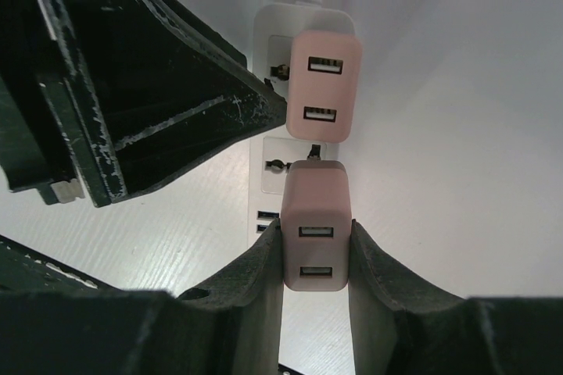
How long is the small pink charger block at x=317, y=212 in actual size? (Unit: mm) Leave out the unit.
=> 54
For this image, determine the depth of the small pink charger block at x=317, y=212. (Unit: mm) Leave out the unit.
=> 119
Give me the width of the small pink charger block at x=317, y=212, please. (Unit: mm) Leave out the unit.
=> 25
